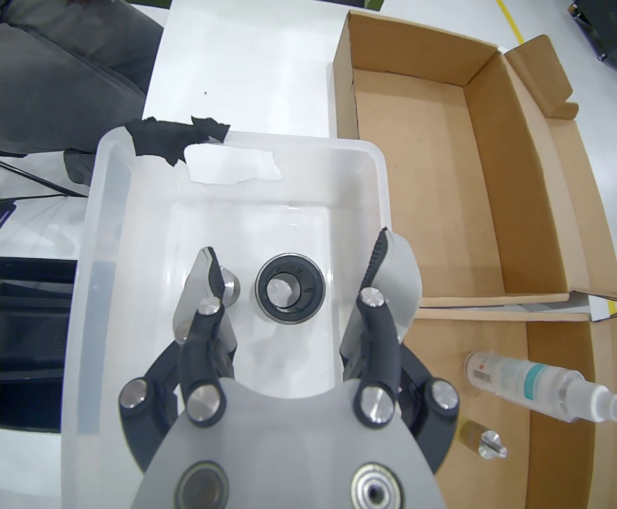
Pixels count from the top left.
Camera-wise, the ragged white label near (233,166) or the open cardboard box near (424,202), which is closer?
the ragged white label

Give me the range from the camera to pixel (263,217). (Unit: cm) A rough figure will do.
approx. 25 centimetres

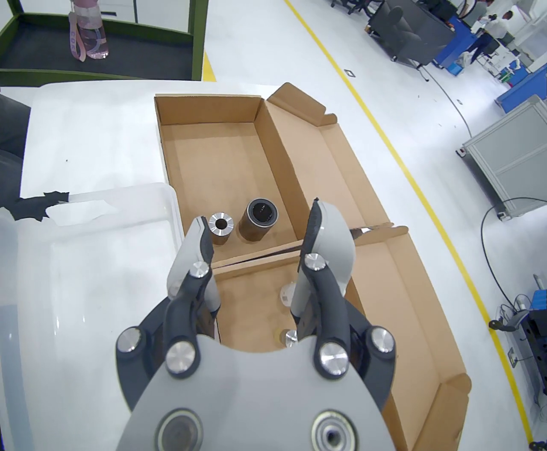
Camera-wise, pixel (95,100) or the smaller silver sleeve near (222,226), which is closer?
the smaller silver sleeve near (222,226)

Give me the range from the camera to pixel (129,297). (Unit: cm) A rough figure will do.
approx. 29 centimetres

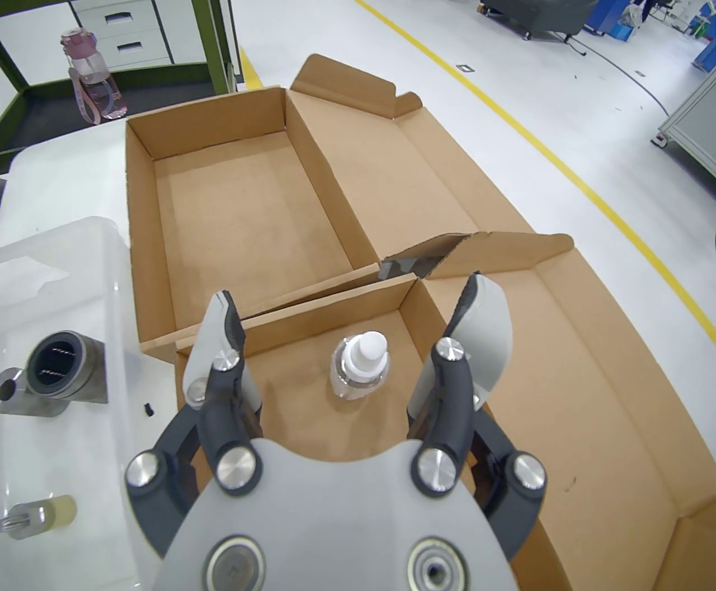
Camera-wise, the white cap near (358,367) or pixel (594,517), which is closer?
the white cap near (358,367)

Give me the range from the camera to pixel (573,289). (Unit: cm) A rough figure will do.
approx. 32 centimetres

